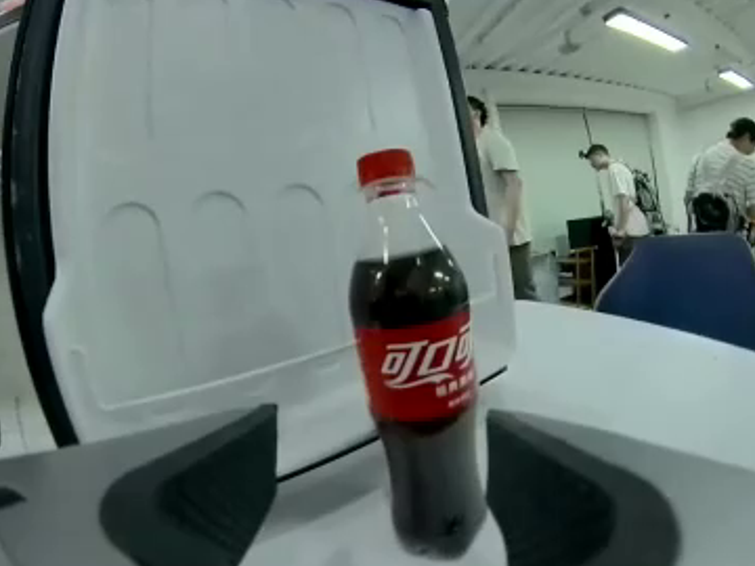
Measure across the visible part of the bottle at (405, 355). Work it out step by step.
Real size ~ 5.2 cm
Endpoints: (362, 360), (470, 348)
Apparent size = sqrt((470 - 362)**2 + (360 - 348)**2) = 109 px
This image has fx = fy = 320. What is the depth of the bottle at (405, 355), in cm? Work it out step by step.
Distance = focal length * real size / apparent size = 320 * 5.2 / 109 = 15.3 cm
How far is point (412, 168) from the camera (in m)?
0.152
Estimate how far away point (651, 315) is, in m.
0.621
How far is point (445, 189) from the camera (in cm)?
30.2
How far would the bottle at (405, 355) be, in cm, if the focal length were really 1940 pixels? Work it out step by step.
Distance = focal length * real size / apparent size = 1940 * 5.2 / 109 = 92.6 cm
